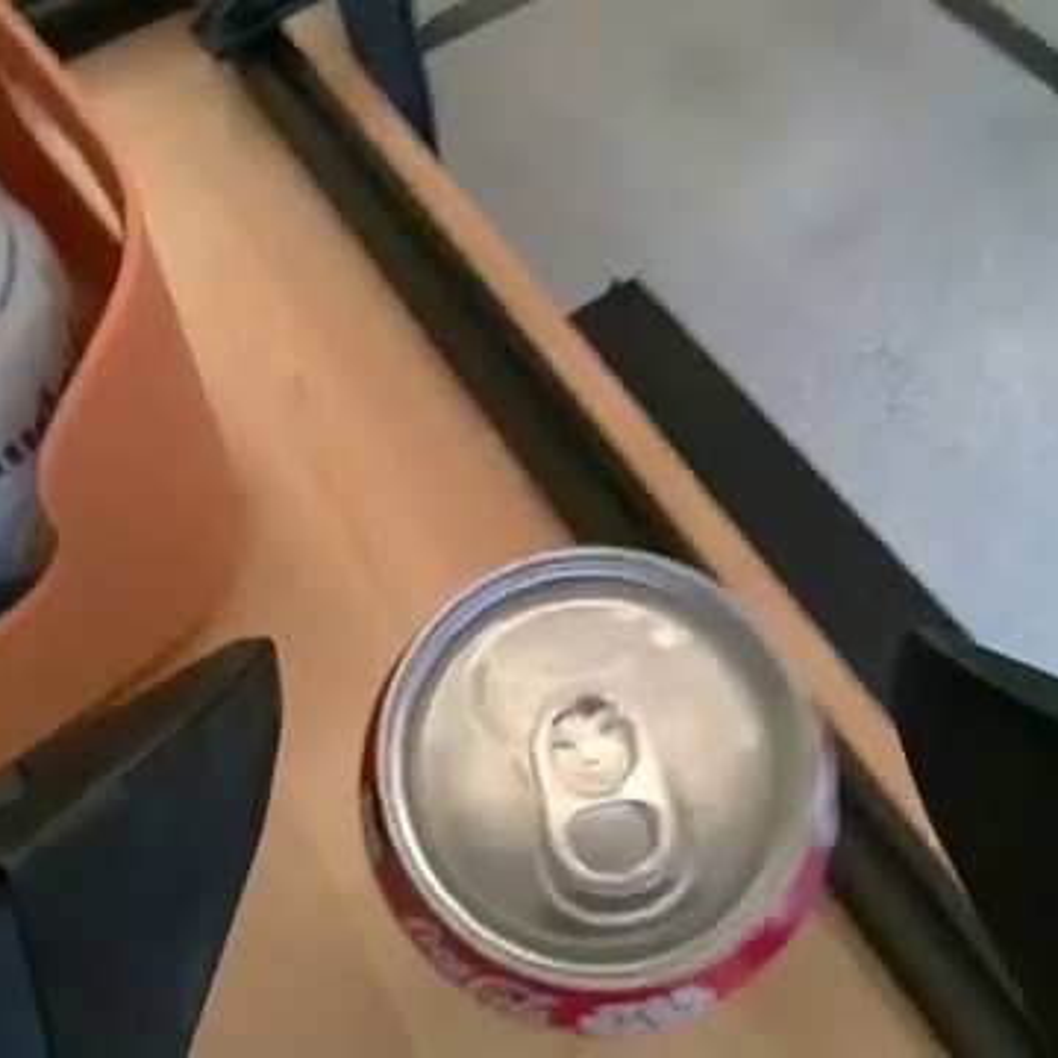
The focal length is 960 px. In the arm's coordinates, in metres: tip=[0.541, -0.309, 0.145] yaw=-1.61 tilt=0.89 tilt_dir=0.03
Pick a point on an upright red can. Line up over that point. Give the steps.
Upright red can: at (601, 794)
Spot straight below the gripper: (597, 730)
Gap right in the picture ~ 0.000 m
Gap up in the picture ~ -0.008 m
Picture right, in the arm's axes = (cos(yaw), sin(yaw)) = (cos(-1.61), sin(-1.61)) = (-0.039, -0.999)
Picture up, in the arm's axes = (-sin(yaw), cos(yaw)) = (0.999, -0.039)
Move = gap right * picture right + gap up * picture up = 0.000 * (-0.039, -0.999) + (-0.008) * (0.999, -0.039) = (-0.008, 0.000) m
New position = tip + move = (0.541, -0.309) + (-0.008, 0.000) = (0.533, -0.309) m
Distance to move = sqrt((-0.008)**2 + 0.000**2) = 0.008 m
Lined up to begin with (within 0.02 m)? 0.008 < 0.02, so yes
